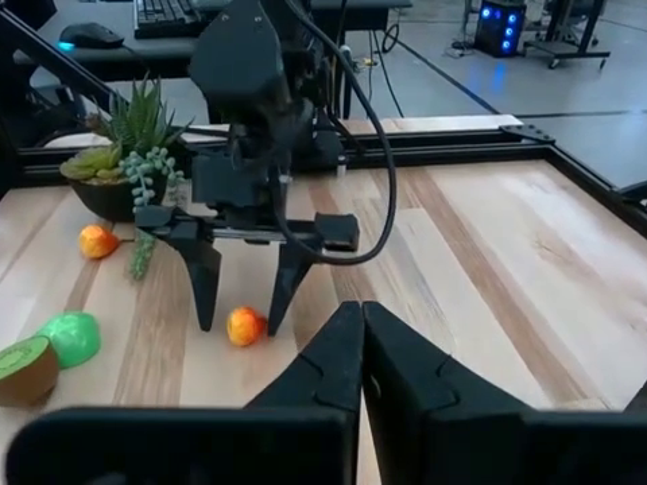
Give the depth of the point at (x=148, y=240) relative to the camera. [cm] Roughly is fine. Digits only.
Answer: 44
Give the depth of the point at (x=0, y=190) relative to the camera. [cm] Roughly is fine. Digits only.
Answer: 52
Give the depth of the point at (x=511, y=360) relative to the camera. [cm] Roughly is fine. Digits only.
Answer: 35
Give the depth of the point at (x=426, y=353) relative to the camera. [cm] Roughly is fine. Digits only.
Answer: 8
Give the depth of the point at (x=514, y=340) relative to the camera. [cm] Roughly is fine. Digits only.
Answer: 36
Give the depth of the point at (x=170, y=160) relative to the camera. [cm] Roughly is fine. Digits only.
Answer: 47
